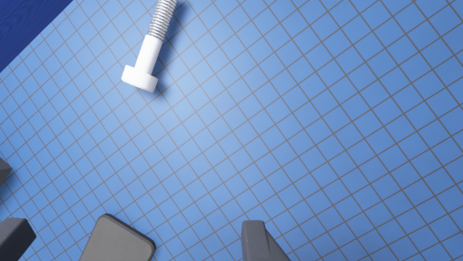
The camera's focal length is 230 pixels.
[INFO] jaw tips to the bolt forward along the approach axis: 160mm
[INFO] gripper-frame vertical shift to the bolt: up by 51mm
